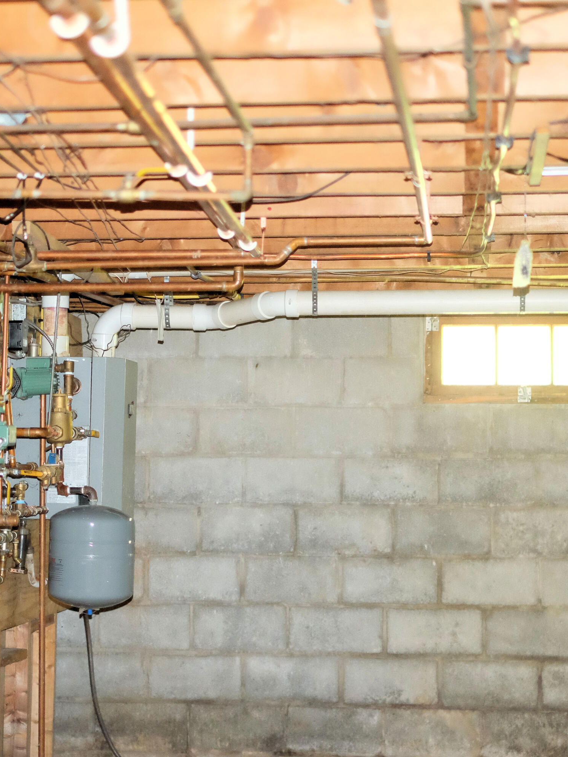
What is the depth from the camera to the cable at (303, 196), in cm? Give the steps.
Opposite edges: (252, 201), (349, 173)
Physical size across the line of sight ≈ 27.8 cm
Apparent size = √((349 − 252)² + (201 − 173)²) = 101 px
Focal length ≈ 1670 px
Depth = focal length × physical size / apparent size = 1670 × 27.8 / 101 = 459.7 cm
